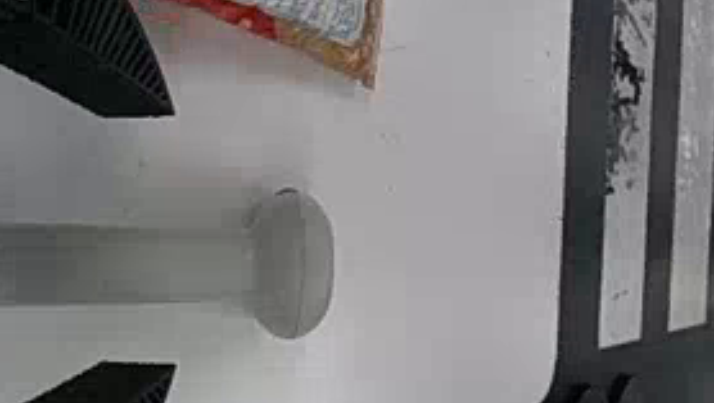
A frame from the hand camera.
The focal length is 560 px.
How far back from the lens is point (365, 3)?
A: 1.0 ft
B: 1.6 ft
A
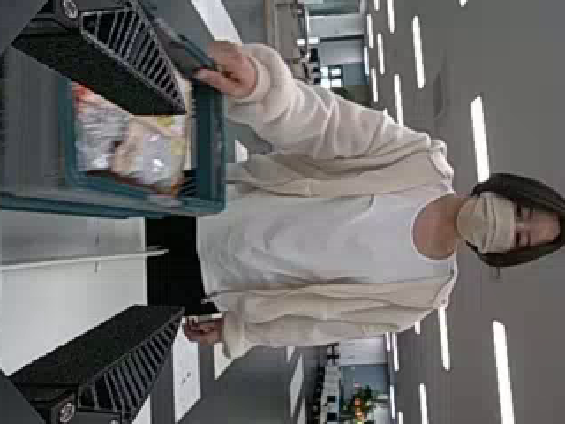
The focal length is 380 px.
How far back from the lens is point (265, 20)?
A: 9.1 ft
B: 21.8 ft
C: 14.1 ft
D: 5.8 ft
B
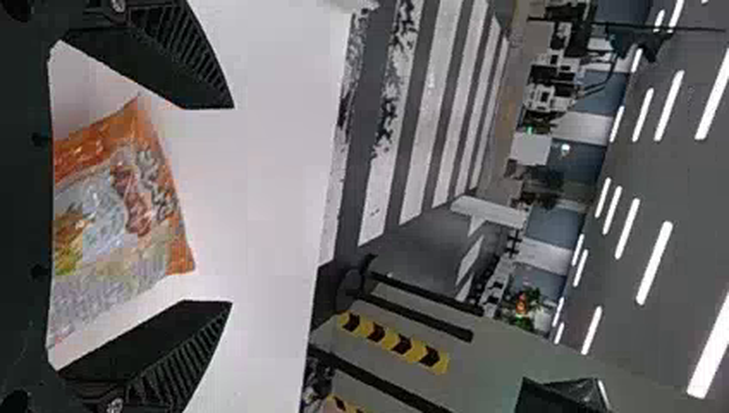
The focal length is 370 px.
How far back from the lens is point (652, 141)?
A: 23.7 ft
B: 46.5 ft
A
